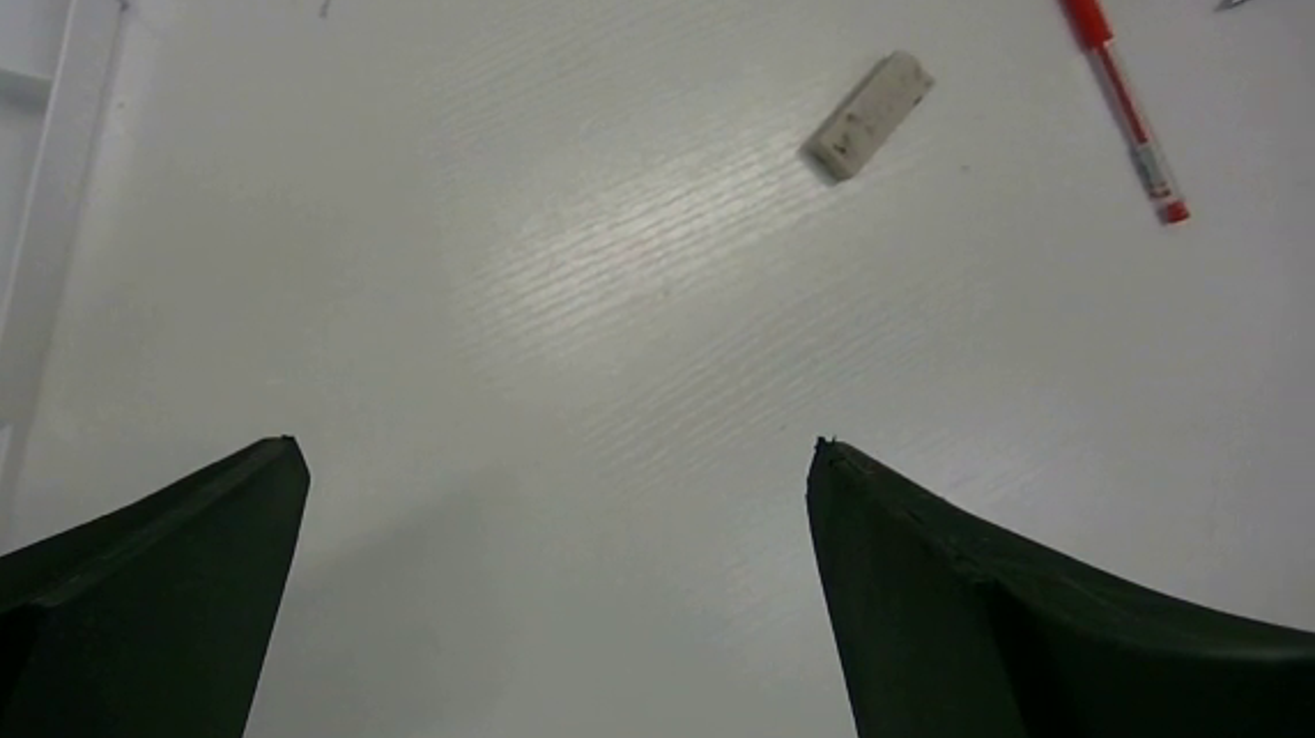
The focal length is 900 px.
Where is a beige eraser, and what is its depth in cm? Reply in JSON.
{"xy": [870, 118], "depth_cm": 35.0}
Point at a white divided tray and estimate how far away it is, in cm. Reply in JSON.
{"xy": [40, 189], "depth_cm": 26.6}
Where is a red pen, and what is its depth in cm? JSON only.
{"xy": [1116, 74], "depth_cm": 38.1}
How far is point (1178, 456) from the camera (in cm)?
38.8
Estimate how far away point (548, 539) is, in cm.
33.0
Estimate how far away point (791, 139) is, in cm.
35.3
